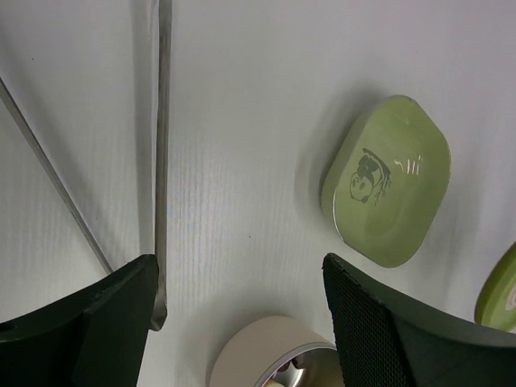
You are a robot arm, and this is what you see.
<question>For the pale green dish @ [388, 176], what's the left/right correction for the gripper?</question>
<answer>Just about 15.7 centimeters to the right.</answer>
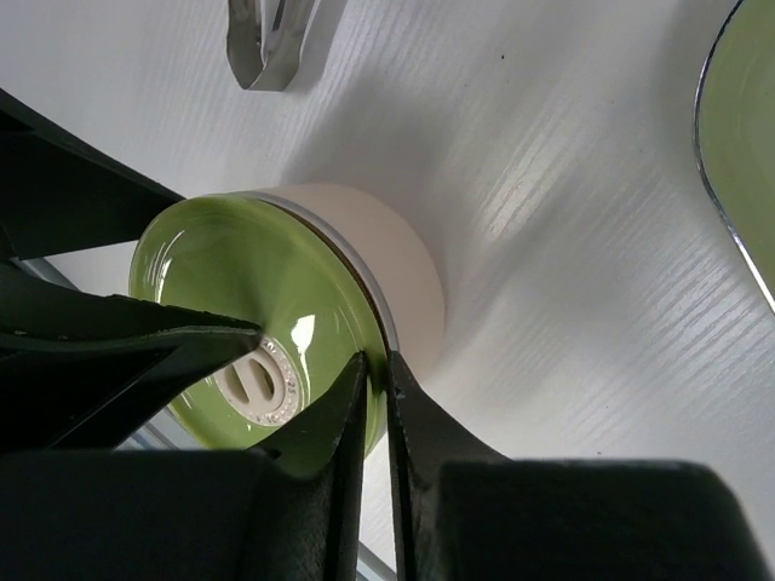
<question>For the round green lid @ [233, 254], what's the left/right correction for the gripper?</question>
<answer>Just about 4.9 centimeters to the left.</answer>
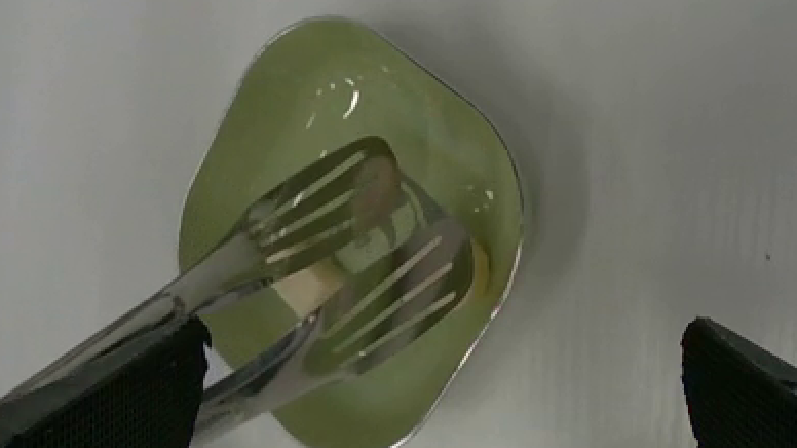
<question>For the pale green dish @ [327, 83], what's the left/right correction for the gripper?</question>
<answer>Just about 4.7 centimeters to the left.</answer>
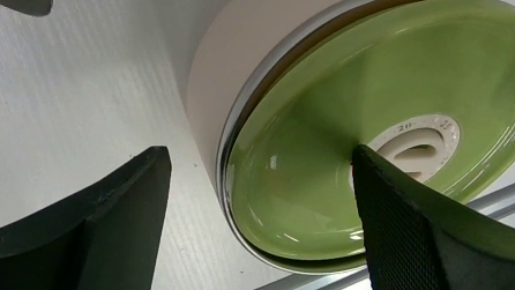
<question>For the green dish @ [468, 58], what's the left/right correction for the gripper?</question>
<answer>Just about 6.2 centimeters to the right.</answer>
